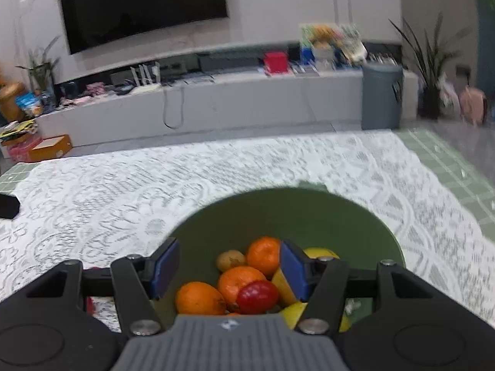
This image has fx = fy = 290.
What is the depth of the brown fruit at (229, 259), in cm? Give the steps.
True size ≈ 3.0 cm
Edge pixels: (215, 264), (244, 255)
Apparent size = sqrt((244 - 215)^2 + (264 - 255)^2) = 30 px
Depth = focal length * true size / apparent size = 290 * 3.0 / 30 = 29.0 cm
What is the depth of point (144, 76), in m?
1.881
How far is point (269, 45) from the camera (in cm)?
178.8
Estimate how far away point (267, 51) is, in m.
1.821
